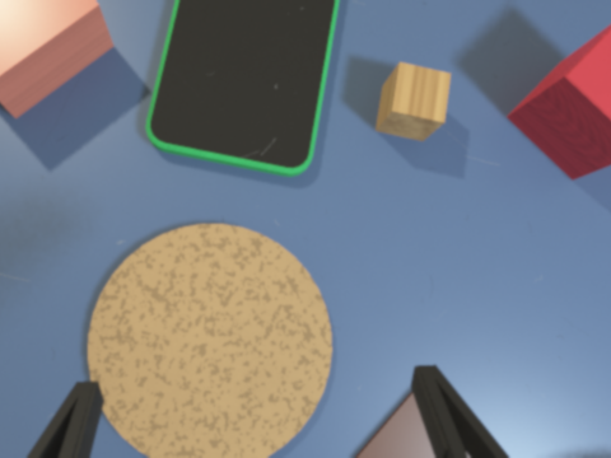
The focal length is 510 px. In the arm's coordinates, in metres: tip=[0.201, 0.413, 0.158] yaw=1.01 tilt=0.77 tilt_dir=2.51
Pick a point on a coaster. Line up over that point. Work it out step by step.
Coaster: at (210, 345)
Where the gripper would land if lowered straight down: (236, 353)
Offset right in the picture ≈ -0.011 m
Offset up in the picture ≈ 0.004 m
Picture right, in the arm's axes = (cos(yaw), sin(yaw)) = (cos(1.01), sin(1.01)) = (0.532, 0.847)
Picture up, in the arm's axes = (-sin(yaw), cos(yaw)) = (-0.847, 0.532)
Move = offset right × picture right + offset up × picture up = -0.011 × (0.532, 0.847) + 0.004 × (-0.847, 0.532) = (-0.009, -0.007) m
New position = tip + move = (0.201, 0.413) + (-0.009, -0.007) = (0.192, 0.406) m
Length of the move = √((-0.009)² + (-0.007)²) = 0.011 m
Lined up to begin with (within 0.02 m)? 0.011 < 0.02, so yes
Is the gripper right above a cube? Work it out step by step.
Cube: at (413, 102)
Where the gripper would land if lowered straight down: (236, 353)
Offset right in the picture ≈ 0.079 m
Offset up in the picture ≈ 0.103 m
Picture right, in the arm's axes = (cos(yaw), sin(yaw)) = (cos(1.01), sin(1.01)) = (0.532, 0.847)
Picture up, in the arm's axes = (-sin(yaw), cos(yaw)) = (-0.847, 0.532)
Move = offset right × picture right + offset up × picture up = 0.079 × (0.532, 0.847) + 0.103 × (-0.847, 0.532) = (-0.045, 0.122) m
New position = tip + move = (0.201, 0.413) + (-0.045, 0.122) = (0.156, 0.535) m
Length of the move = √((-0.045)² + 0.122²) = 0.130 m
Lined up (within 0.02 m)? 0.130 ≥ 0.02, so no
